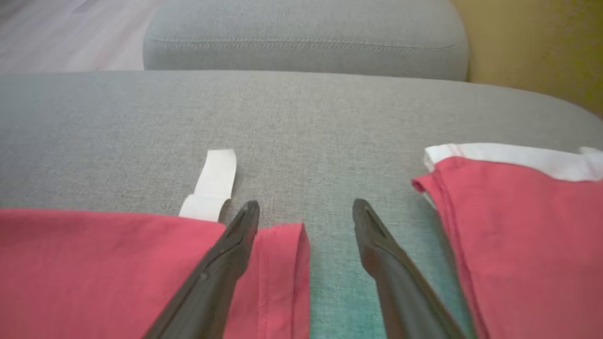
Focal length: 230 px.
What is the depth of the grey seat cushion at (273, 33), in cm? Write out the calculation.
Real size ≈ 49.8 cm
Endpoints: (148, 29), (466, 40)
Size in pixels = √((466 - 148)² + (40 - 29)²) = 318 px
Distance = focal length × real size / size in pixels = 230 × 49.8 / 318 = 36.0 cm
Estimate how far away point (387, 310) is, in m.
0.07
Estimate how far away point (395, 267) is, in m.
0.07
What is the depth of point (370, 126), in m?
0.19
